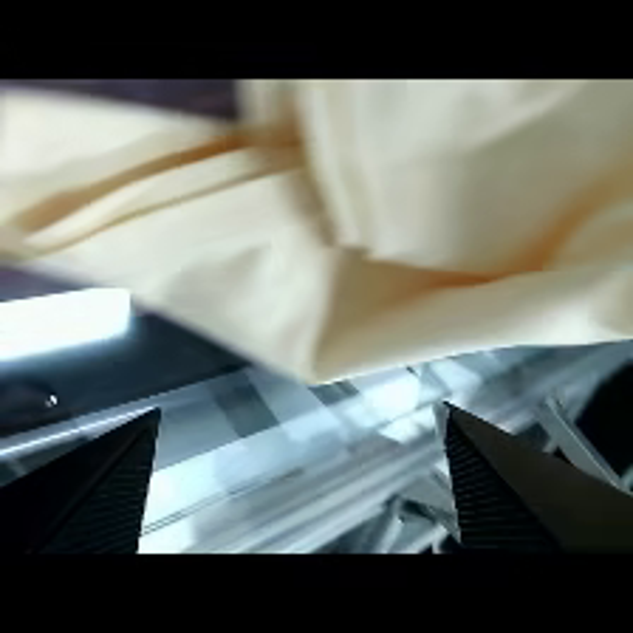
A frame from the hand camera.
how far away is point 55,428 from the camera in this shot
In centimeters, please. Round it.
That's 27 centimeters.
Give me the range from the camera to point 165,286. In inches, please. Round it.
Its depth is about 10 inches.
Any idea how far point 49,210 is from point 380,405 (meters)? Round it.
About 0.29 meters, straight-line.
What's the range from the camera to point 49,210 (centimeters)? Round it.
It's roughly 21 centimeters from the lens.
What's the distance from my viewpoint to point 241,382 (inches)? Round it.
Somewhere near 13 inches.
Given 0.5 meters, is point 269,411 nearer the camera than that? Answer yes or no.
Yes
